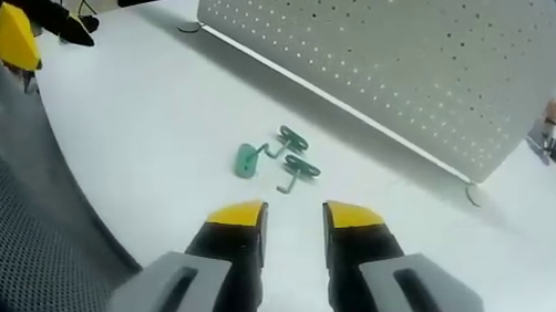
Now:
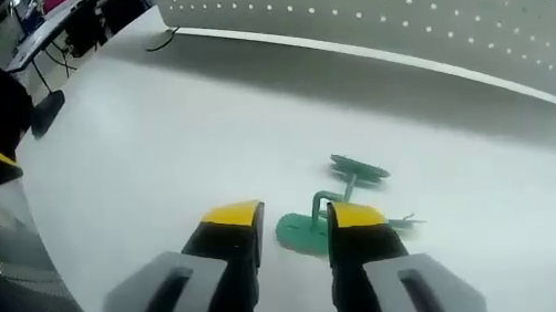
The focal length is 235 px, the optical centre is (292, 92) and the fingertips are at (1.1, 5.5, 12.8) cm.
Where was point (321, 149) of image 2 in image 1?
[284, 146]
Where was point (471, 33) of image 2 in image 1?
[401, 109]
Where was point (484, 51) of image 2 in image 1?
[407, 124]
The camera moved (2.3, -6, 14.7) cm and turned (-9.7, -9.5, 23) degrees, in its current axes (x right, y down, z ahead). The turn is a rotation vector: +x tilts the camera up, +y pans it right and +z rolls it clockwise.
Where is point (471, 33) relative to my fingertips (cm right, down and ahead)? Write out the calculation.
In image 1: (401, 109)
Lens distortion: too large to triangulate
Estimated depth ~ 18.4 cm
Right of the camera ~ 18.5 cm
Down from the camera ~ -6.0 cm
From the fingertips = (right, down, depth) - fingertips = (18.5, -6.0, 18.4) - (1.1, 5.5, 12.8) = (17.4, -11.5, 5.6) cm
If I closed now, would that point be between the fingertips? no
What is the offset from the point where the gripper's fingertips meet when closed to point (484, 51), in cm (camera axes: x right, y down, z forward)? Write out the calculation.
In image 1: (407, 124)
Lens distortion: too large to triangulate
Estimated depth ~ 18.7 cm
Right of the camera ~ 20.8 cm
Down from the camera ~ -4.4 cm
From the fingertips = (right, down, depth) - fingertips = (20.8, -4.4, 18.7) - (1.1, 5.5, 12.8) = (19.7, -9.9, 5.9) cm
If I closed now, would that point be between the fingertips? no
